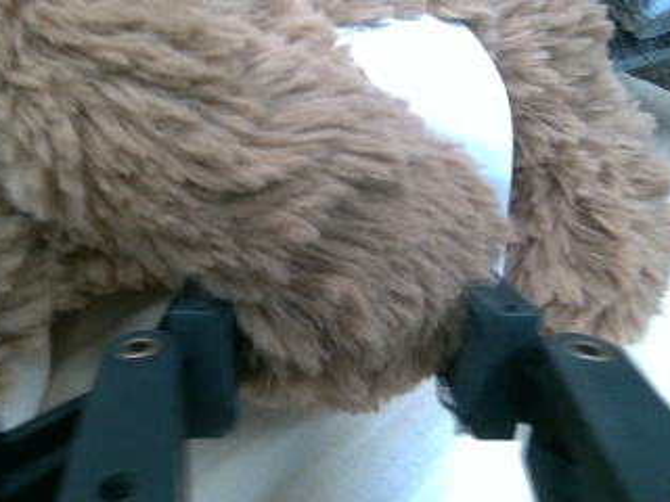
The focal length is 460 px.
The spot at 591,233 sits 141 millimetres from the camera.
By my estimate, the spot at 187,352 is 71 millimetres from the camera.
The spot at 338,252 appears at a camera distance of 74 millimetres.
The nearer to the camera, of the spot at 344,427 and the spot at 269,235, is the spot at 269,235.
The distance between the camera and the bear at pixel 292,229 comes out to 69 millimetres.
